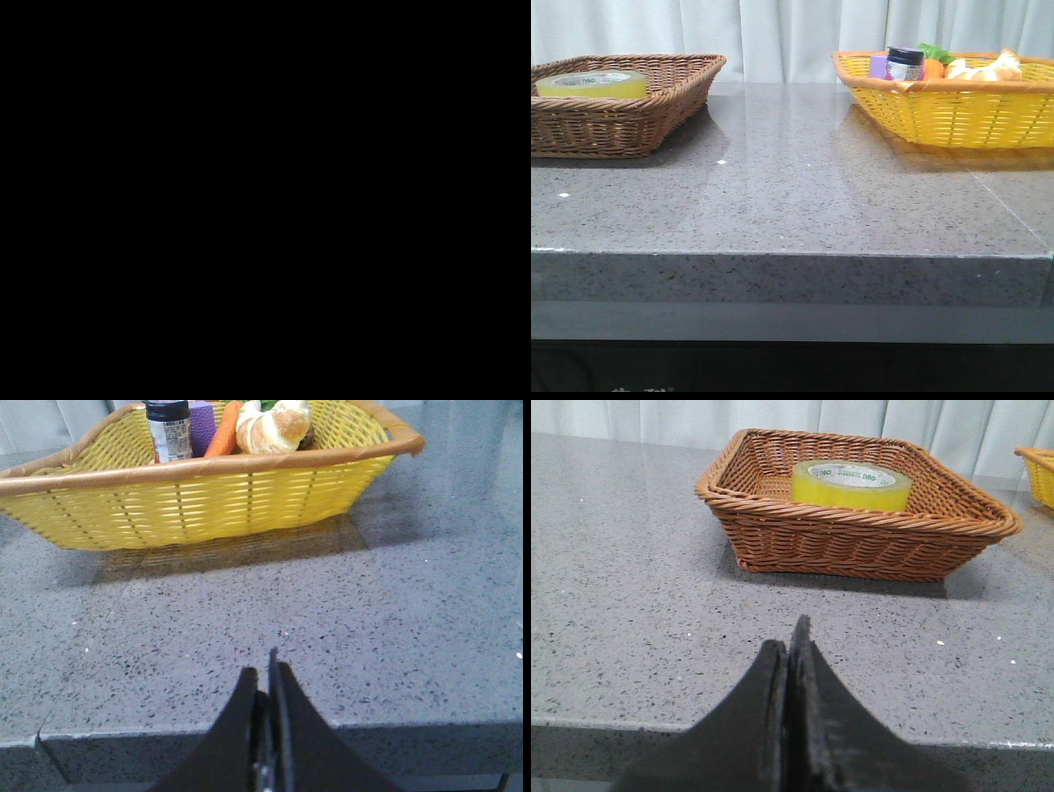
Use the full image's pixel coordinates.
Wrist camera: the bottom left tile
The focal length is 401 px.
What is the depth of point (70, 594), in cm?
29.0
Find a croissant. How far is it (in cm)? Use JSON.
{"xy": [274, 428], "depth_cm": 43.8}
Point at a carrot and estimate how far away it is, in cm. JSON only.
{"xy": [222, 431], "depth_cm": 49.7}
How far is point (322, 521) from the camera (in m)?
0.342
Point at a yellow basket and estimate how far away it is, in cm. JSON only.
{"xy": [204, 501], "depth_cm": 26.2}
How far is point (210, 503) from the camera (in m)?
0.263
